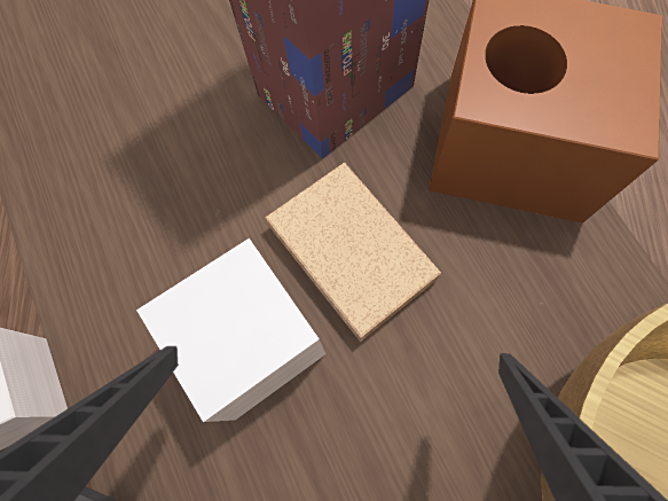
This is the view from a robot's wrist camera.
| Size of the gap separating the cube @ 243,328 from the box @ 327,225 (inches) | 0.5 |
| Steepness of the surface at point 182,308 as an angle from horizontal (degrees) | 0 |
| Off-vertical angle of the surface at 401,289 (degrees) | 90 |
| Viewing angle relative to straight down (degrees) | 18 |
